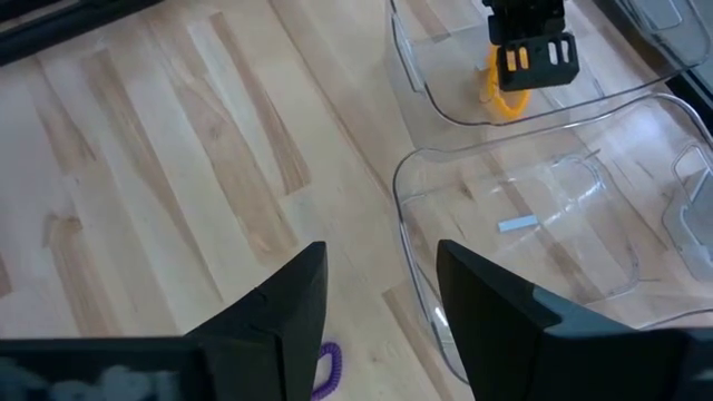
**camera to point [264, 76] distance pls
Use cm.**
39.9 cm

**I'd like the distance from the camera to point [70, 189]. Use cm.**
35.9 cm

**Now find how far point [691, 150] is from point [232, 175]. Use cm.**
49.7 cm

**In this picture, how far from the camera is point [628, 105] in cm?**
40.6 cm

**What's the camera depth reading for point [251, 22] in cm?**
41.6 cm

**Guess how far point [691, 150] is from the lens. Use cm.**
39.3 cm

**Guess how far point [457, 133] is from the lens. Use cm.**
39.0 cm

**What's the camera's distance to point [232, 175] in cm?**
36.9 cm

